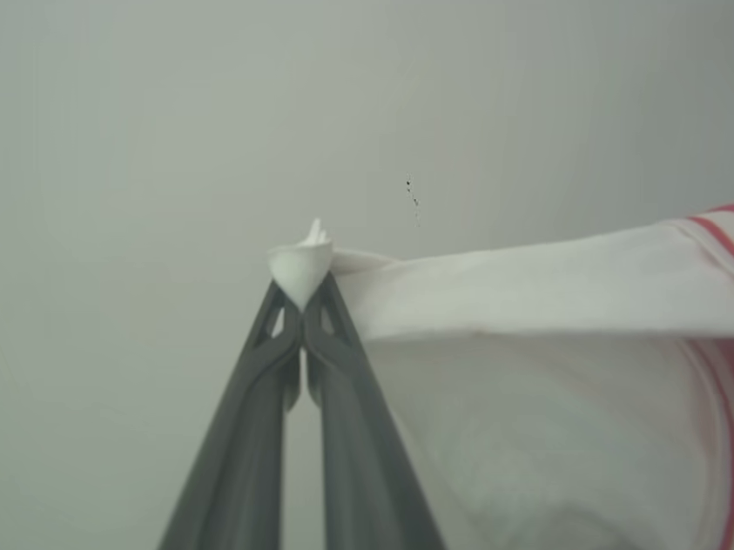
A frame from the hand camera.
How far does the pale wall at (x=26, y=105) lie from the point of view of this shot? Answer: The pale wall at (x=26, y=105) sits about 0.487m away.
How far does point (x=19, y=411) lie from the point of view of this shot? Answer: Point (x=19, y=411) sits about 0.511m away.
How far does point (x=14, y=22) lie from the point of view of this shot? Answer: Point (x=14, y=22) sits about 0.476m away.
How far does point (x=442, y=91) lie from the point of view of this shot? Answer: Point (x=442, y=91) sits about 0.593m away.
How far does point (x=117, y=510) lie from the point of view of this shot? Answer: Point (x=117, y=510) sits about 0.543m away.
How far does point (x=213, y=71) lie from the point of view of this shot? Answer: Point (x=213, y=71) sits about 0.531m away.
